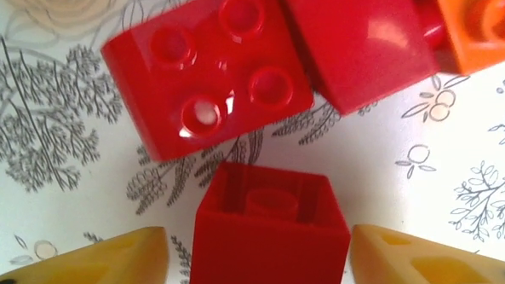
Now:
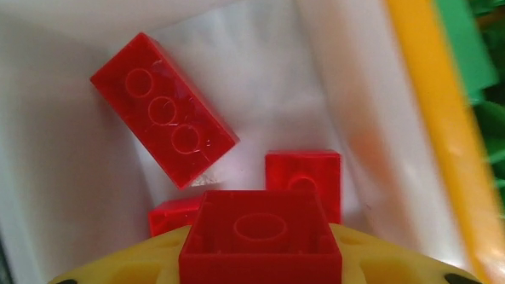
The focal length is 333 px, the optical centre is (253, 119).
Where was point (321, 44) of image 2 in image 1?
out of view
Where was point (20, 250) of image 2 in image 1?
out of view
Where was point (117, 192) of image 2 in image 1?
out of view
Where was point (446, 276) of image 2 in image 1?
on the gripper
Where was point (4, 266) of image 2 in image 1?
out of view
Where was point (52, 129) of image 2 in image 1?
out of view
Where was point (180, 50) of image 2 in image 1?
out of view
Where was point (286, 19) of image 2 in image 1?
out of view
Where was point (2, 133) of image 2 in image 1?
out of view
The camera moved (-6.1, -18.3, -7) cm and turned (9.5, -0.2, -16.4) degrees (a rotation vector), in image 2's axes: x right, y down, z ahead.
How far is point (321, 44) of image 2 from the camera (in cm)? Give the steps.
Same point in image 1: out of view, so can't triangulate
Estimated depth ≈ 13.5 cm
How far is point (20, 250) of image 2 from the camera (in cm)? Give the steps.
Same point in image 1: out of view, so can't triangulate
Estimated depth ≈ 9.4 cm
